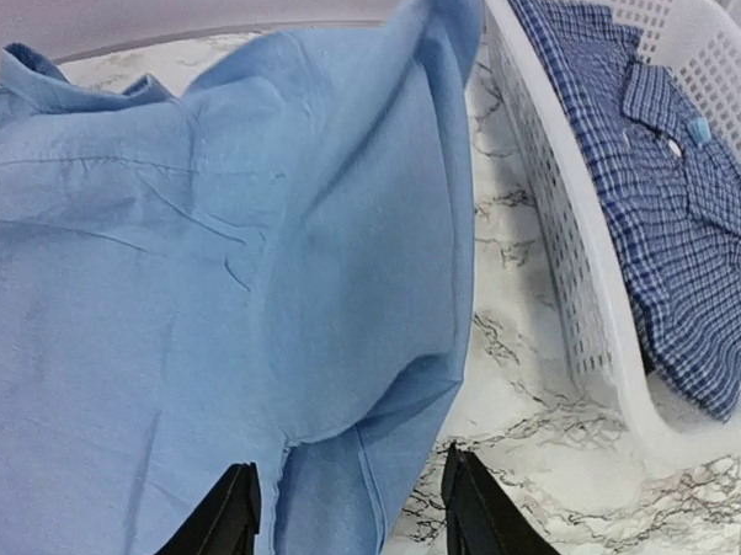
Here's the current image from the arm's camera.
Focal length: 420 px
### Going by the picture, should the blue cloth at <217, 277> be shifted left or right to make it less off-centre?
Right

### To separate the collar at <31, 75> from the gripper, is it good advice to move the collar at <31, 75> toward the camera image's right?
No

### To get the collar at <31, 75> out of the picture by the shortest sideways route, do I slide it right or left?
Left

